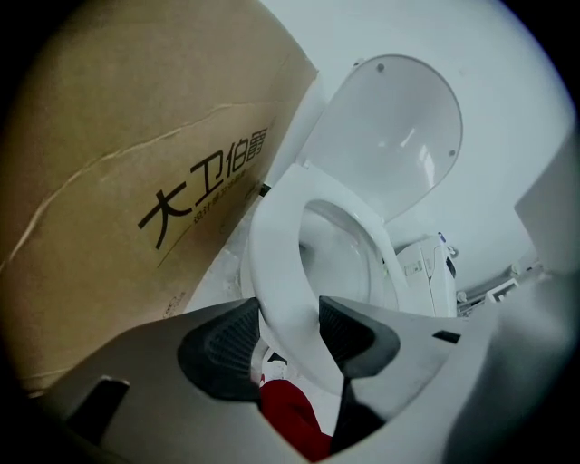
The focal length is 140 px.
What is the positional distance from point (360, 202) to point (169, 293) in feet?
1.74

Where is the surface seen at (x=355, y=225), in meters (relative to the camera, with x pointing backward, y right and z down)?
(-0.357, 0.183, -0.018)

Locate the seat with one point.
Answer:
(277, 254)

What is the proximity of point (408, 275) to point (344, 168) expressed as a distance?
2.242 ft

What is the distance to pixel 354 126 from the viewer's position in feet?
0.81

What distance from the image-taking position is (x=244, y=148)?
9.89 inches

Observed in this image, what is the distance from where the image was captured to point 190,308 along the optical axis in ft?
1.35

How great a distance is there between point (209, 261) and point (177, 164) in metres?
0.42

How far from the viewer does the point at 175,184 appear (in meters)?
0.13

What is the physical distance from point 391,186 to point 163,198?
47.4cm

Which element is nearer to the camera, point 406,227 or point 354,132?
point 354,132

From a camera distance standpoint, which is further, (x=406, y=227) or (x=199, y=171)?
(x=406, y=227)

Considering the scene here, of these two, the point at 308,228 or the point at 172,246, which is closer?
the point at 172,246

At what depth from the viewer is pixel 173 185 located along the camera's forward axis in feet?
0.42

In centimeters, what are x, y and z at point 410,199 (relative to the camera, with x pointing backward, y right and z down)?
(-32.2, 35.5, -9.4)

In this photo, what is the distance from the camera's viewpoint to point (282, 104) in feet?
0.89

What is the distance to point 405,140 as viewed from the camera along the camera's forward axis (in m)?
0.23

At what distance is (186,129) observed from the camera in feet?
0.32
